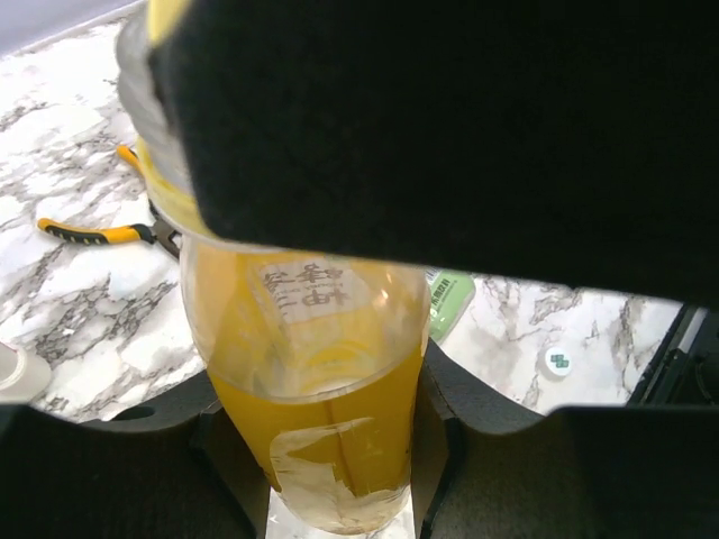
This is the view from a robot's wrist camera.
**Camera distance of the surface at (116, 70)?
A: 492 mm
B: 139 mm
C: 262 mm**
A

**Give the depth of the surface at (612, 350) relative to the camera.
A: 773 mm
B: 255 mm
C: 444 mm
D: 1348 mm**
C

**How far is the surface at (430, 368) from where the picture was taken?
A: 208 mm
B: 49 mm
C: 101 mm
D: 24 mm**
C

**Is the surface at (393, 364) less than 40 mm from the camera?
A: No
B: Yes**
A

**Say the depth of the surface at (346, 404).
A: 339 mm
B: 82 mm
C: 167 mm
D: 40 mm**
B

